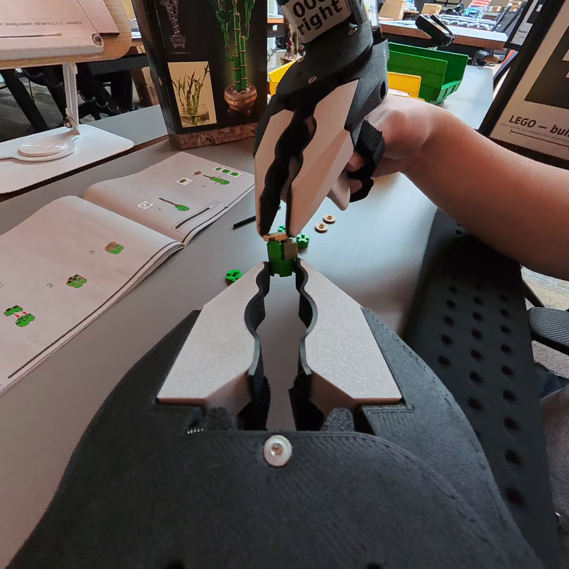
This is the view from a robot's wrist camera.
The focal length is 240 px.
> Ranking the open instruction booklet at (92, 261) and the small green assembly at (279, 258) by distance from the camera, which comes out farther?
open instruction booklet
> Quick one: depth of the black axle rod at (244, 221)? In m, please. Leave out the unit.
0.311
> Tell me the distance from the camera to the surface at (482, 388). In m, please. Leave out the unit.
0.176
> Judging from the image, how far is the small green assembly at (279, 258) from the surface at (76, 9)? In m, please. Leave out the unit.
0.457
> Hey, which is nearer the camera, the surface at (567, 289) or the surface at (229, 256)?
surface at (229, 256)
